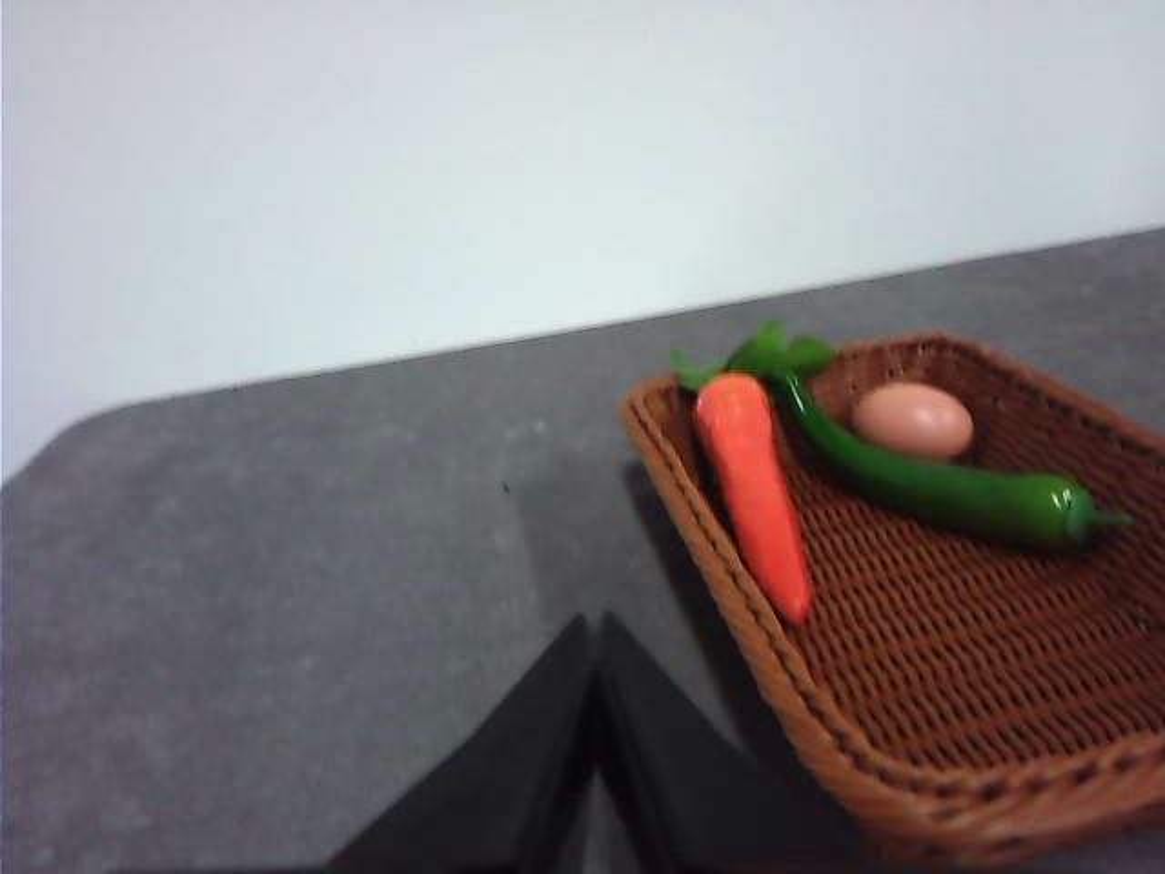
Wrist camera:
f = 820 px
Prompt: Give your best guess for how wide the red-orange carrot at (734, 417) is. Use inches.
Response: Around 1.1 in.

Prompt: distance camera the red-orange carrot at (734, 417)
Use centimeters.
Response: Around 39.6 cm.

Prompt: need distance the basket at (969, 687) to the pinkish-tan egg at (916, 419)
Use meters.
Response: Around 0.155 m.

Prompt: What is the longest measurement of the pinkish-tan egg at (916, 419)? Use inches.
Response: Around 2.3 in.

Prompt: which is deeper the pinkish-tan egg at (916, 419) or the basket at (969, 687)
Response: The pinkish-tan egg.

